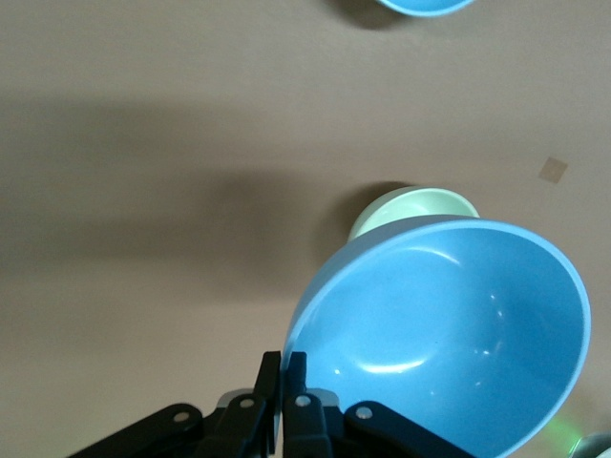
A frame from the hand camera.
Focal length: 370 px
Question: Find a green bowl and give the pixel.
Answer: (410,207)

Question: Give a pixel on the held blue bowl, and its distance along the optical axis in inches.
Answer: (449,325), 8 inches

Question: Who's farther from the camera here, the spot at pixel (356,332) or the spot at pixel (193,88)?
Answer: The spot at pixel (193,88).

Question: Please tell me the depth of the spot at pixel (548,322) as seen from the camera. [inches] A rough figure will do.
Answer: 7 inches.

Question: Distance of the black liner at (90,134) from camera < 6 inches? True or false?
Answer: Not found.

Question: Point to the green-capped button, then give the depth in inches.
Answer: Not found.

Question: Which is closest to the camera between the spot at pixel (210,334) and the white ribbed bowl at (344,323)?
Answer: No white ribbed bowl in this image.

